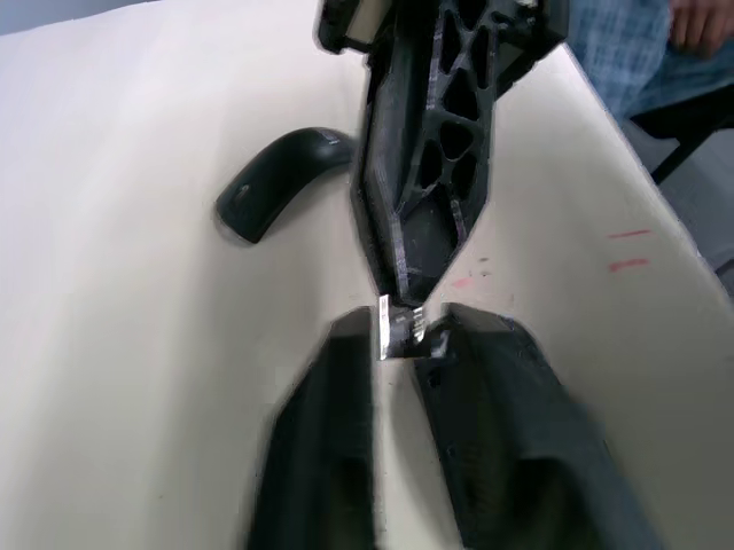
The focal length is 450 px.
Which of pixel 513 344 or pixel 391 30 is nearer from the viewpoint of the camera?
pixel 513 344

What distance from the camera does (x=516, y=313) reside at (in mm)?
229

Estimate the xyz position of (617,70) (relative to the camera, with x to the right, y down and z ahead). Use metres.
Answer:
(0.373, -0.304, 0.663)

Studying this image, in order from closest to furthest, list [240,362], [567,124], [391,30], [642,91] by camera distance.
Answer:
[391,30] < [240,362] < [567,124] < [642,91]

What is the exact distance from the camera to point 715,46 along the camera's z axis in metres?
0.690

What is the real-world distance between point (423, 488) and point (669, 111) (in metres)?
0.875

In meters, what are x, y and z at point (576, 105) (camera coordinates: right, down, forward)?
(0.145, -0.117, 0.309)

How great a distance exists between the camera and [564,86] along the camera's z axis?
1.060 ft

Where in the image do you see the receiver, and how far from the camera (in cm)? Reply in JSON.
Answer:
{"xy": [399, 329], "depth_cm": 9.4}

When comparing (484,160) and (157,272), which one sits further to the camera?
(157,272)

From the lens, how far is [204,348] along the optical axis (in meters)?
0.250

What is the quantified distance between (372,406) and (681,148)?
0.966 meters

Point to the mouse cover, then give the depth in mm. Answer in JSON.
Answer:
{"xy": [280, 182], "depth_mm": 288}

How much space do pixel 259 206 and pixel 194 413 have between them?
0.423 feet

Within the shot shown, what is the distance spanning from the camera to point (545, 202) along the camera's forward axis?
0.877 feet

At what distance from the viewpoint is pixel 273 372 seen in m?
0.234

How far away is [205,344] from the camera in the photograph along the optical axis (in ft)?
0.827

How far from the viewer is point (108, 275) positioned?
0.981 ft

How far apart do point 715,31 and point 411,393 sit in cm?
80.5
